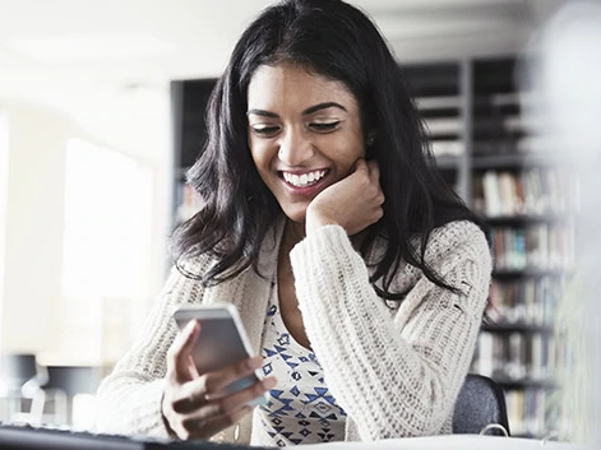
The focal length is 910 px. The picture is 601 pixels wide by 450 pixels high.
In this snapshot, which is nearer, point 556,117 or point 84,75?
point 556,117

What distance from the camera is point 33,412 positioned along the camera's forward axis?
6683 mm

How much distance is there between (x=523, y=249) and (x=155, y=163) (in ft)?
17.8

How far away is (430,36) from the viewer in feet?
18.1

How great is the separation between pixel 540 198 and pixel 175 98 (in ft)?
7.43

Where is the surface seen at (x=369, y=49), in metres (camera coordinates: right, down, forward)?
(0.10, -0.26, 1.35)

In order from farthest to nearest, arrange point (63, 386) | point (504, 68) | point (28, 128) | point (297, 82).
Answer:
point (28, 128) → point (63, 386) → point (504, 68) → point (297, 82)

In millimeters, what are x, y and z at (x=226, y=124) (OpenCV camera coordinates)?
(-116, -159, 1423)

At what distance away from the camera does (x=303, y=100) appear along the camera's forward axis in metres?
1.27

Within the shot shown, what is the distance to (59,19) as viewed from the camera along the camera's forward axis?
17.5 ft

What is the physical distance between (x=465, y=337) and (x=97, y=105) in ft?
21.4

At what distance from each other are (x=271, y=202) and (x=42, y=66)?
5.23 metres

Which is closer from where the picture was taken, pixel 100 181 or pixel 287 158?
pixel 287 158

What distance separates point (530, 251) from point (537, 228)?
129 mm

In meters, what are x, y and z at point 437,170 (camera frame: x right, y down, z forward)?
(0.23, -0.09, 1.51)

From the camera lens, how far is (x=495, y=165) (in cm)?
496

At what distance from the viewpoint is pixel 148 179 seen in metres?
9.47

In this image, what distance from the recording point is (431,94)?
17.5 ft

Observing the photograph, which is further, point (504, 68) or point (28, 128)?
point (28, 128)

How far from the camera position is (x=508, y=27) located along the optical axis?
5313mm

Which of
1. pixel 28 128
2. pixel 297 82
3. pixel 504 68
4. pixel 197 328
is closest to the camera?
pixel 197 328

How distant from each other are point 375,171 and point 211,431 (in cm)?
59

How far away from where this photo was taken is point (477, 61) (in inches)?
204
